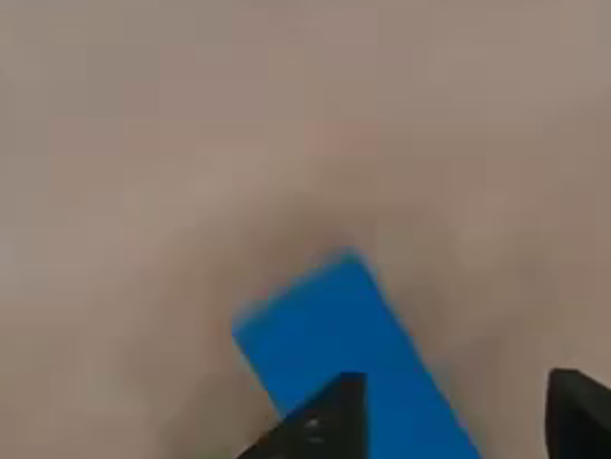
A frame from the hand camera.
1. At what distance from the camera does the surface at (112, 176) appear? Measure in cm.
around 15.9 centimeters
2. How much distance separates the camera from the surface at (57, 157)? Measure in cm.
around 15.9 centimeters
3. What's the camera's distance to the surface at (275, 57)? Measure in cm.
around 15.5 centimeters
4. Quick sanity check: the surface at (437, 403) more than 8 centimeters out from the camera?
yes
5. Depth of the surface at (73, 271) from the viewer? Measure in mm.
around 161 millimeters
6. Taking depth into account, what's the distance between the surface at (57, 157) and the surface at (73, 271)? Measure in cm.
around 2.4 centimeters
